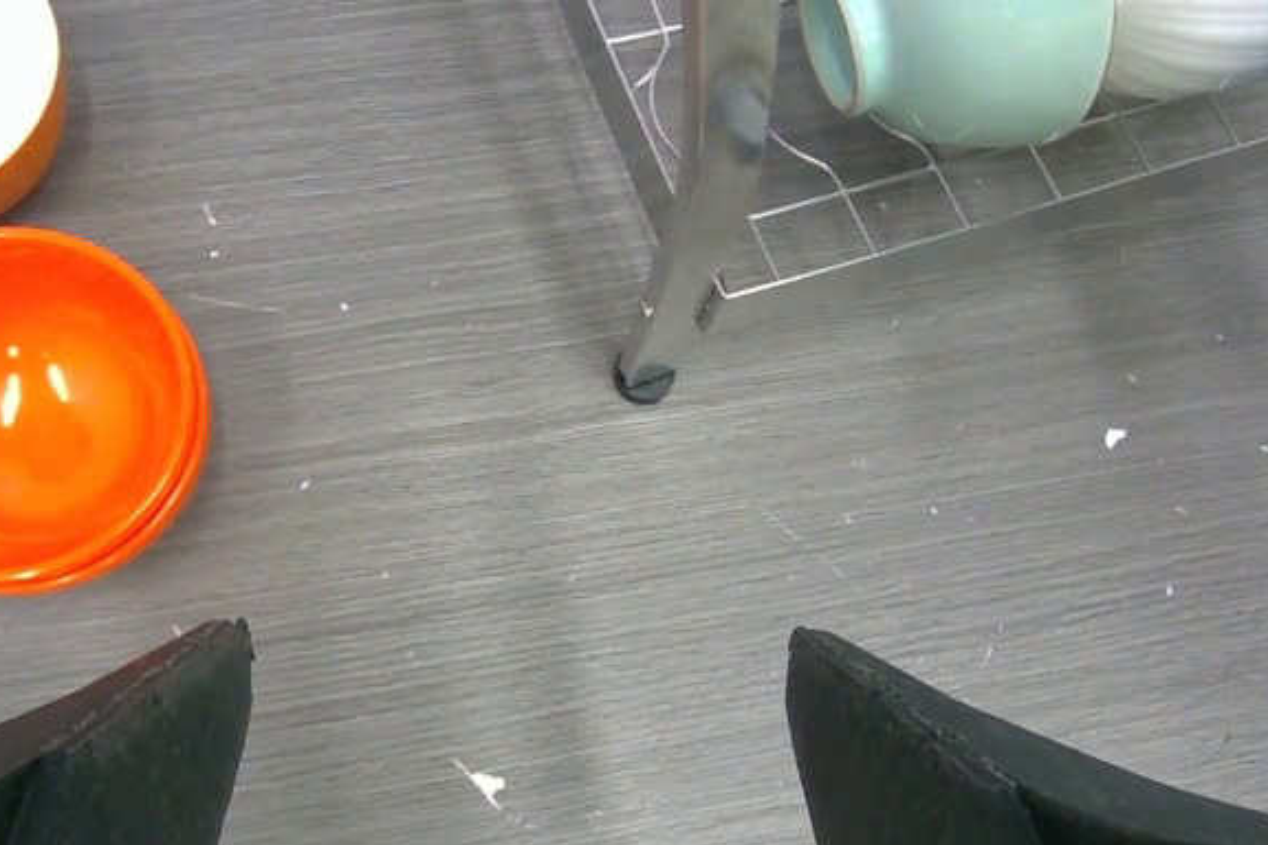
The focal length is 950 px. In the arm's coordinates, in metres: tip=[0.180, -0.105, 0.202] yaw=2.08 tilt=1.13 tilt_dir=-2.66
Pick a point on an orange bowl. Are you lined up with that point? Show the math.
Orange bowl: at (5, 405)
Where the gripper would land if lowered straight down: (489, 725)
Error right in the picture ≈ -0.159 m
Error up in the picture ≈ 0.097 m
Picture right, in the arm's axes = (cos(yaw), sin(yaw)) = (cos(2.08), sin(2.08)) = (-0.487, 0.873)
Picture up, in the arm's axes = (-sin(yaw), cos(yaw)) = (-0.873, -0.487)
Move = error right × picture right + error up × picture up = -0.159 × (-0.487, 0.873) + 0.097 × (-0.873, -0.487) = (-0.007, -0.186) m
Goal = tip + move = (0.180, -0.105) + (-0.007, -0.186) = (0.173, -0.291) m
Length of the move = √((-0.007)² + (-0.186)²) = 0.186 m
Lined up (within 0.02 m)? 0.186 ≥ 0.02, so no
